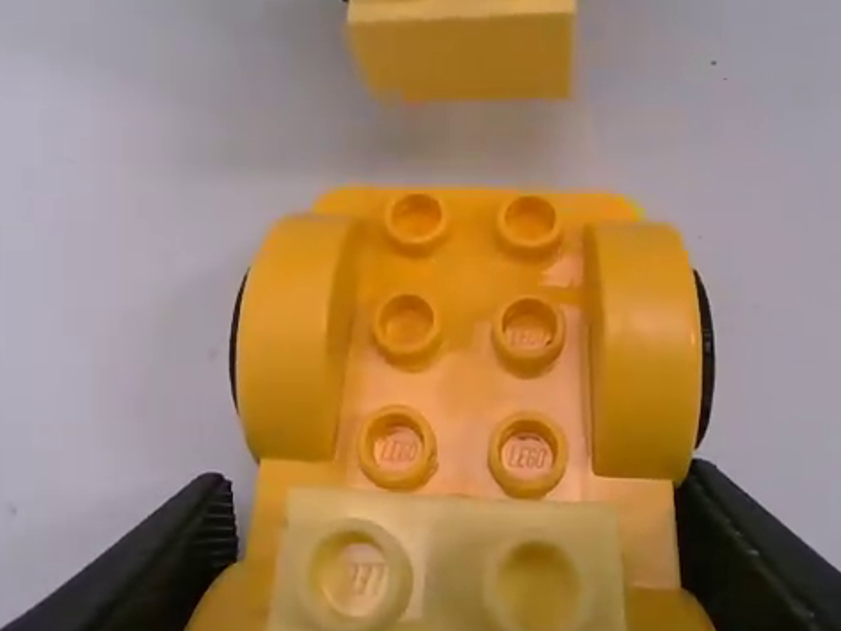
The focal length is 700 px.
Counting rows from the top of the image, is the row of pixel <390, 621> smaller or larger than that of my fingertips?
larger
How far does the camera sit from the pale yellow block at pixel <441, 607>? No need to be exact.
7 centimetres
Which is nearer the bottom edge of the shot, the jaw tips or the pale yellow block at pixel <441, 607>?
the pale yellow block at pixel <441, 607>
